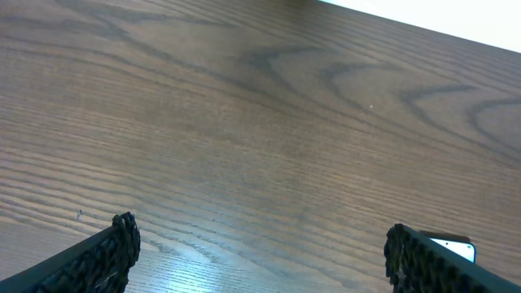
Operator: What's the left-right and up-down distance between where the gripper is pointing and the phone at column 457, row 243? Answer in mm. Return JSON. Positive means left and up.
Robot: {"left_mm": -241, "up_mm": -178}
